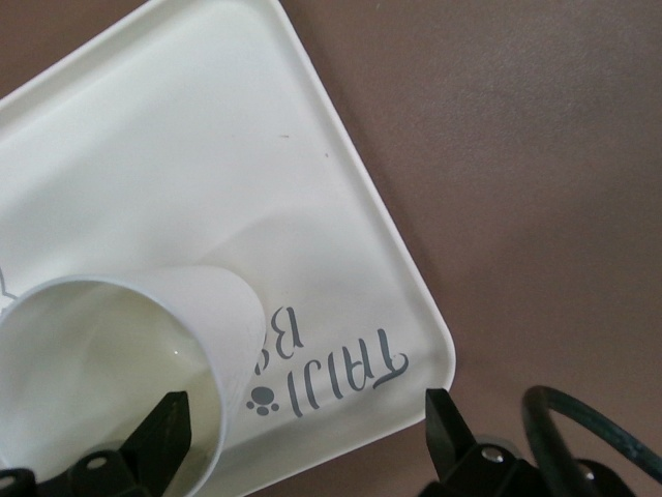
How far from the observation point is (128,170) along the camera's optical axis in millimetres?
194

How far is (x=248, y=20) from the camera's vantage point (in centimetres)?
18.0

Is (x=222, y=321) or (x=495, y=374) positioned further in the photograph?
(x=495, y=374)

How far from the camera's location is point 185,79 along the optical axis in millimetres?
186

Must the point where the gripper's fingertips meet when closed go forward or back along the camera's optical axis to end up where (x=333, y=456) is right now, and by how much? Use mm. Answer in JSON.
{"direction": "forward", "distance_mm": 22}

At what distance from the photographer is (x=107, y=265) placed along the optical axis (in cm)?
20.1

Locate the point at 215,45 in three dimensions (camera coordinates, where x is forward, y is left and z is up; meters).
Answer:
(0.183, 0.054, 0.094)

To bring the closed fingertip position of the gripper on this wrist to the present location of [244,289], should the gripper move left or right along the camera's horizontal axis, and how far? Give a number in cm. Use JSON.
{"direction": "left", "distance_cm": 3.0}

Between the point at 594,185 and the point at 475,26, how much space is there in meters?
0.087

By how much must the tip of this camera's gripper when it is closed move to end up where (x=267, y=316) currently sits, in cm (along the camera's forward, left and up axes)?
(3.1, 2.1, 2.8)

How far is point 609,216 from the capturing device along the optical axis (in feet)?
0.574

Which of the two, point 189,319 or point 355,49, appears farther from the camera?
point 355,49

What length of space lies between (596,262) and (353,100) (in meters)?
0.131

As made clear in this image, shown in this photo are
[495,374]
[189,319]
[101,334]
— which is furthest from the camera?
[495,374]

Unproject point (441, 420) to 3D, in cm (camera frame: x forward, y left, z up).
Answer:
(12.5, -3.4, -5.3)

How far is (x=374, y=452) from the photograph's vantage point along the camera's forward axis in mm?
198

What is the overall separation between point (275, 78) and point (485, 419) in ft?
0.617

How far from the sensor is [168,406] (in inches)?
5.32

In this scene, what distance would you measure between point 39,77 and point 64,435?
0.512ft

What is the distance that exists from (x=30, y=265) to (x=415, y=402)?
0.206 meters

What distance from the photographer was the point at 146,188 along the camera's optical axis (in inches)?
7.65

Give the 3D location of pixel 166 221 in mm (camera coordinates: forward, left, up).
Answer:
(195, 82, 14)

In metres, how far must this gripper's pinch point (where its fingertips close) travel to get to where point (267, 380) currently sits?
0.041

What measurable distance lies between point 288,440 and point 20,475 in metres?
0.121

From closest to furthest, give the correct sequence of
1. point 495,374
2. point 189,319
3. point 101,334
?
point 189,319, point 101,334, point 495,374

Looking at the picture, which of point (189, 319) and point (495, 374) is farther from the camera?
point (495, 374)

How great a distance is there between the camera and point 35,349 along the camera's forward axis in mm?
135
